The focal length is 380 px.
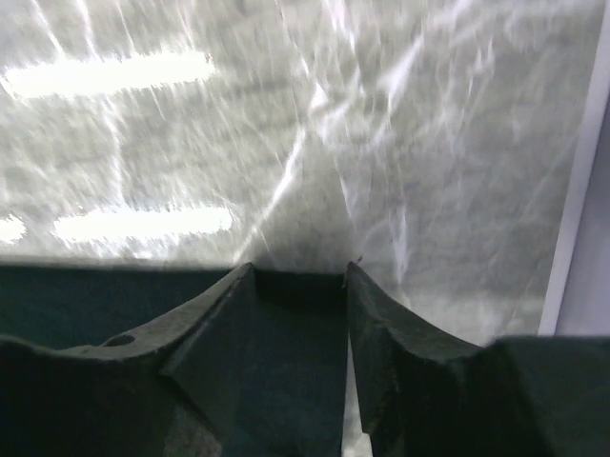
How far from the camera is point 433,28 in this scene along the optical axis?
0.114 meters

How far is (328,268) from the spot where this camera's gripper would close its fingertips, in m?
0.012

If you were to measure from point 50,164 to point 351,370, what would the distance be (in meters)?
0.151

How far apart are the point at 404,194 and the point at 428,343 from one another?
0.072 m

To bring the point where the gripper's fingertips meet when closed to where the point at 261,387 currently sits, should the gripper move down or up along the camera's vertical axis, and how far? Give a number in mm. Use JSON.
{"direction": "down", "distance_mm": 57}

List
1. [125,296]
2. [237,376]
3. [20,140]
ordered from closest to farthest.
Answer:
[237,376] < [20,140] < [125,296]

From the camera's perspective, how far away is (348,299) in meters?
0.140

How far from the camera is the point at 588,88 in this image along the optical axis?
11.8 cm

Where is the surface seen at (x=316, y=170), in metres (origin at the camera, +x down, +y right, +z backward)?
(-0.020, 0.002, -0.135)

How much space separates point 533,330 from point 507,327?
11 millimetres

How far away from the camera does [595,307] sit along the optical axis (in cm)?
15.1

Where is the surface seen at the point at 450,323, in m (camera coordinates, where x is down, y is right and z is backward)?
(0.041, 0.058, -0.158)

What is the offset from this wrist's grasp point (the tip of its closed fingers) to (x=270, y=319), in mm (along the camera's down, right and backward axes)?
(22, -13, -12)

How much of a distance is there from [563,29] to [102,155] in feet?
0.525

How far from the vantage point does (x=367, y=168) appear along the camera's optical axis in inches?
5.27

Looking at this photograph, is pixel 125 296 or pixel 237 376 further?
pixel 125 296

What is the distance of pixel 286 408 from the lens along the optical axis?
0.589 ft

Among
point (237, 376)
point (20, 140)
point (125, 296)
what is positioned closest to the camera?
point (237, 376)

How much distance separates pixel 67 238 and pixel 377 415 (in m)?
0.144

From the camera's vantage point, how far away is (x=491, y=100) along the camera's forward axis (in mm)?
122

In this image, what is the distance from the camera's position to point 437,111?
12.4cm

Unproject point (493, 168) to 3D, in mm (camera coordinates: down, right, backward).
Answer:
(-20, 63, -130)

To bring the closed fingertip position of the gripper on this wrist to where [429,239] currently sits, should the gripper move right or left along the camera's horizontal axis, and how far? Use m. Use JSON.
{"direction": "right", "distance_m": 0.050}

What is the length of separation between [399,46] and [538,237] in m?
0.087

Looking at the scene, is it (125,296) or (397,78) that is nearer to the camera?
(397,78)

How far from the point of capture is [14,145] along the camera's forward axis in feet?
0.457

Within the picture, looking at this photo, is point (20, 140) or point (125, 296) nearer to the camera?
point (20, 140)
